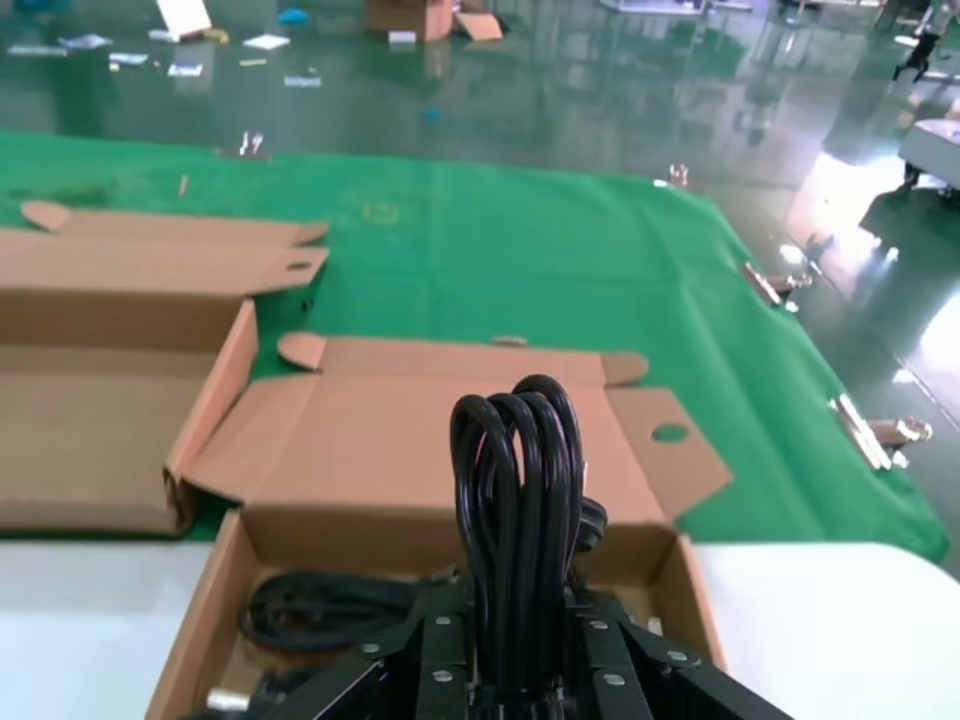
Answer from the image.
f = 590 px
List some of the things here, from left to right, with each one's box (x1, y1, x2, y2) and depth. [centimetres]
1. green cloth: [0, 135, 948, 560]; 64.0 cm
2. open cardboard box: [0, 202, 328, 534]; 47.2 cm
3. open cardboard box: [147, 333, 729, 720]; 35.8 cm
4. white paper sheet: [243, 34, 290, 51]; 377.4 cm
5. metal clip: [830, 393, 933, 471]; 49.1 cm

